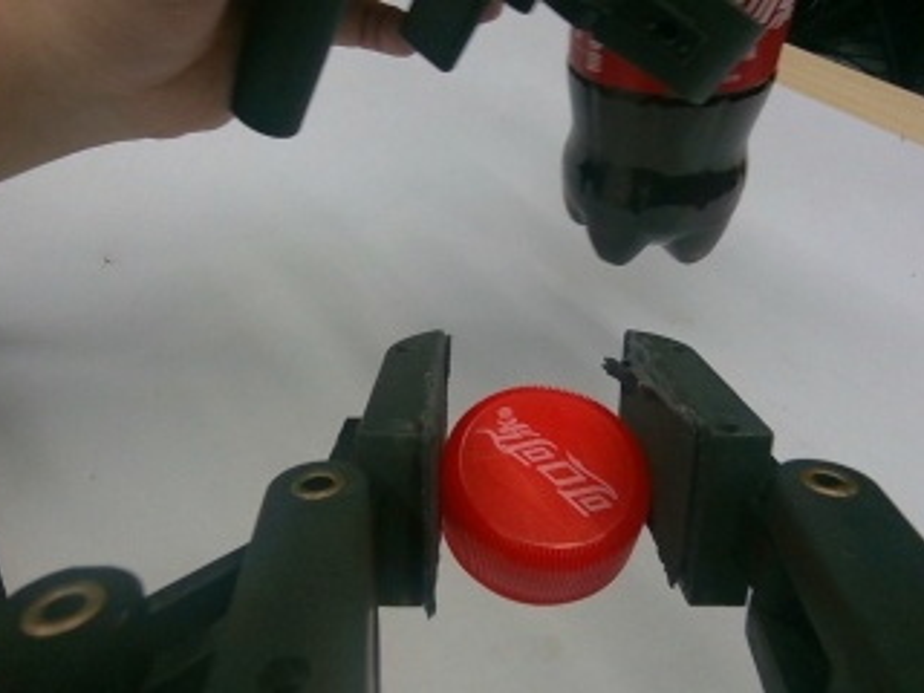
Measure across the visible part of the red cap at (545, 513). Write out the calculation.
Real size ≈ 3.0 cm
Edges: (545, 388), (545, 602)
Size in the image = 602 − 388 = 214 px
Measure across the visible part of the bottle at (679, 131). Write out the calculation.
Real size ≈ 5.4 cm
Edges: (571, 125), (750, 135)
Size in the image = √((750 − 571)² + (135 − 125)²) = 179 px
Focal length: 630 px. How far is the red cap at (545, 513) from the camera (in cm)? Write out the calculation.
Depth = focal length × real size ÷ size in the image = 630 × 3.0 ÷ 214 = 8.8 cm
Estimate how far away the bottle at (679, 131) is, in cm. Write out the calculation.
Depth = focal length × real size ÷ size in the image = 630 × 5.4 ÷ 179 = 19.0 cm
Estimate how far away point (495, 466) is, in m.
0.086
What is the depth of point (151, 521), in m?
0.229
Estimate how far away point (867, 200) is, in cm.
33.2
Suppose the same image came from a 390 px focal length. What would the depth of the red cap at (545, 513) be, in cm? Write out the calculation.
Depth = focal length × real size ÷ size in the image = 390 × 3.0 ÷ 214 = 5.5 cm
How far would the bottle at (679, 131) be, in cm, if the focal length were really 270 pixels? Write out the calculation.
Depth = focal length × real size ÷ size in the image = 270 × 5.4 ÷ 179 = 8.1 cm
